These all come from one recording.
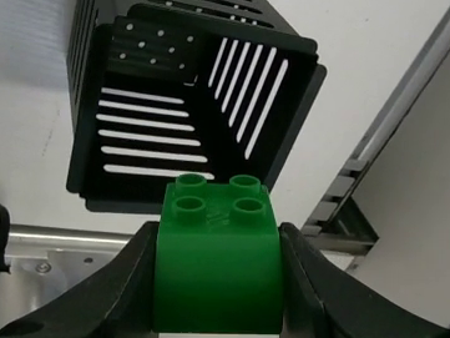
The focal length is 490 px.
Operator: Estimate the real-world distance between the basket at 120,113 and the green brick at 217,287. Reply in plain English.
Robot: Around 14.5 cm, point to point.
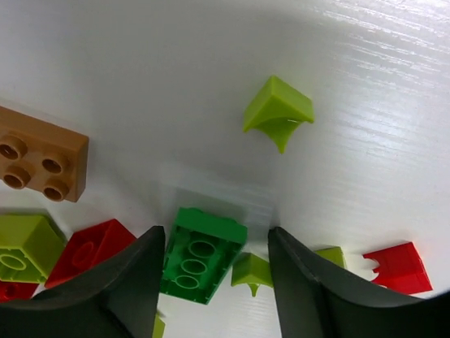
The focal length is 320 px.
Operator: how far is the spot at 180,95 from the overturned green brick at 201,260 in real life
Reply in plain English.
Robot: It comes to 8.0 cm.
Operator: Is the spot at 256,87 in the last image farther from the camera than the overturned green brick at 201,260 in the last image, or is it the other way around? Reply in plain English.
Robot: That's the overturned green brick at 201,260 in the last image.
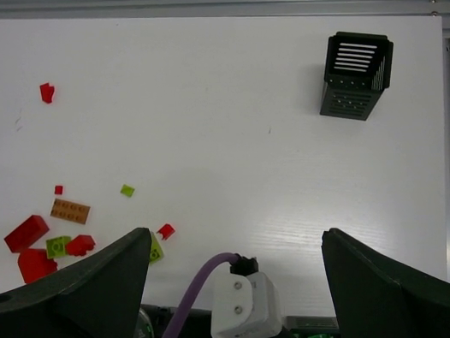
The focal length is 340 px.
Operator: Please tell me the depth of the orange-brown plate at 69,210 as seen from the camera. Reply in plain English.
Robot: About 58.0 cm.
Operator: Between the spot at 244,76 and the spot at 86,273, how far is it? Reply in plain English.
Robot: 53.2 cm or so.
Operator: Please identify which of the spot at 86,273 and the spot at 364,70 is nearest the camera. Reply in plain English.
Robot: The nearer one is the spot at 86,273.
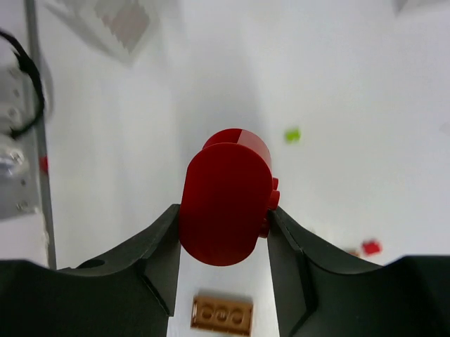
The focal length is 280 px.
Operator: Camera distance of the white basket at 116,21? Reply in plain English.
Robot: Roughly 29.5 cm.
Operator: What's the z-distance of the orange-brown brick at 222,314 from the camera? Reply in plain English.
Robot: Somewhere near 28.7 cm.
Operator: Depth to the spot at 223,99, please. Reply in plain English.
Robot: It's 33.0 cm away.
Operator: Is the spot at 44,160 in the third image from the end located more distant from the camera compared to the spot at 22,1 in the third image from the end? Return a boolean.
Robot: true
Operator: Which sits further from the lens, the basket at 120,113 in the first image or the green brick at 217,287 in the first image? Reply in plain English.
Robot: The basket sits farther back.
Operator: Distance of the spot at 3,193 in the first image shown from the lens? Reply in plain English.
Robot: Roughly 30.5 cm from the viewpoint.
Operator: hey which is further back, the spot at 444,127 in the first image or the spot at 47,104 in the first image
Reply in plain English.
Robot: The spot at 444,127 in the first image is farther.
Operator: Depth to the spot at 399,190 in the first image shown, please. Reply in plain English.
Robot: The spot at 399,190 in the first image shown sits about 41.8 cm away.
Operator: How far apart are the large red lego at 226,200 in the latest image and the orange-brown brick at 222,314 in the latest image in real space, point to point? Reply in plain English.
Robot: Approximately 21.5 cm.
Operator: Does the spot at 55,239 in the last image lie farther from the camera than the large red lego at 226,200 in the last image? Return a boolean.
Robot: true
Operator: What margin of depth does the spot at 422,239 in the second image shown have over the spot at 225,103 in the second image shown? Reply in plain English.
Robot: Depth difference is 3.2 cm.
